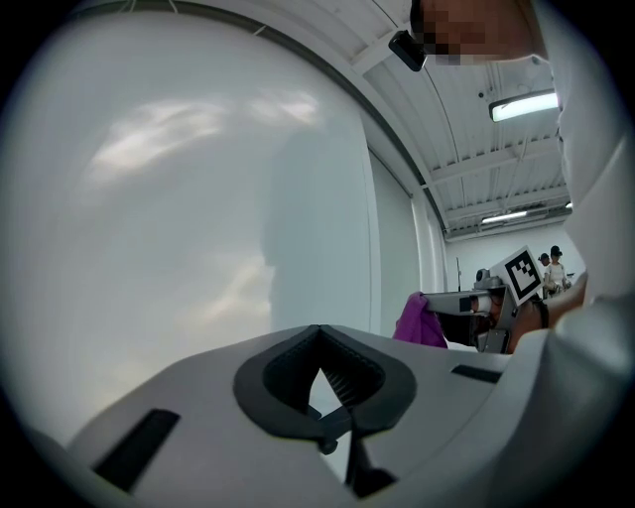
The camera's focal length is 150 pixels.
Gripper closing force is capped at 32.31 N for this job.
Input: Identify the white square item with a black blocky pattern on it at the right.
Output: It is a printed fiducial marker, similar to an ArUco or AprilTag.
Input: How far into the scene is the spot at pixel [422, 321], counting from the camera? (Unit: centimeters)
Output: 19
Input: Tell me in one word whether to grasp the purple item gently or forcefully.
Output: Gently
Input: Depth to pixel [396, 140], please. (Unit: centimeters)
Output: 151
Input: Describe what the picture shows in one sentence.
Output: A fisheye view over a gripper with black jaws shows a large pale wall on the left, and a purple item, a patterned marker and people on the right of a bright room with a white beamed ceiling.
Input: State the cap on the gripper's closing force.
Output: 32.31 N
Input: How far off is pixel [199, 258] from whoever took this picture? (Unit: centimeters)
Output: 26
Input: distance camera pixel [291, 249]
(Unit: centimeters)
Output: 40
